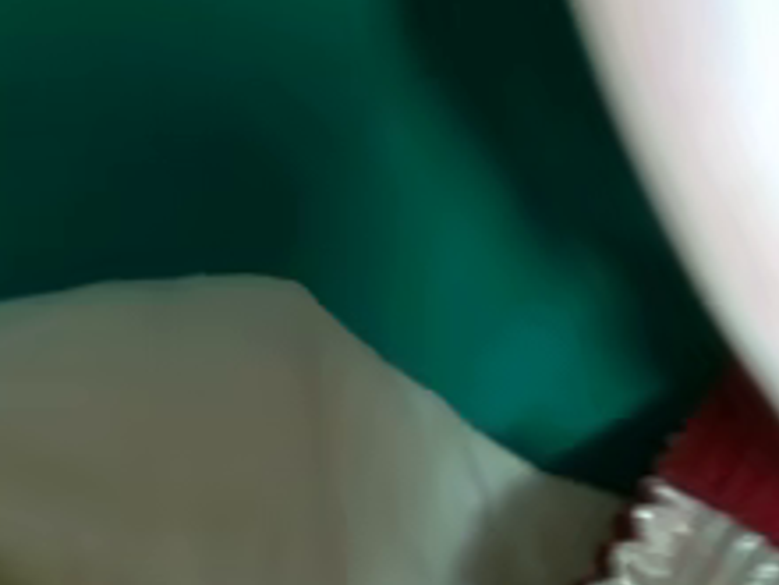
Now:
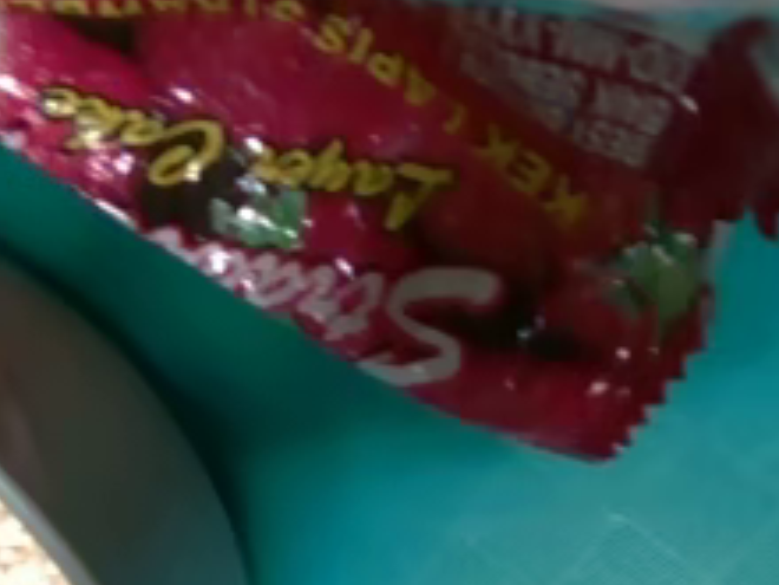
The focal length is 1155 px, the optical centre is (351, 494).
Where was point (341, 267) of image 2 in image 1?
out of view
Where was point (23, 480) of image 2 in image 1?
out of view
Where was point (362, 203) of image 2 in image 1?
out of view
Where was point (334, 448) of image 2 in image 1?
out of view
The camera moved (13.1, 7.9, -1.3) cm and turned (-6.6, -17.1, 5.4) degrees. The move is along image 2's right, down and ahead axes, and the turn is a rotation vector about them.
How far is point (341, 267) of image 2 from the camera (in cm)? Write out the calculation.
Same point in image 1: out of view, so can't triangulate
Depth by eye ≈ 10.2 cm
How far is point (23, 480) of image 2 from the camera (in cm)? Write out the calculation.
Same point in image 1: out of view, so can't triangulate
Depth by eye ≈ 9.2 cm
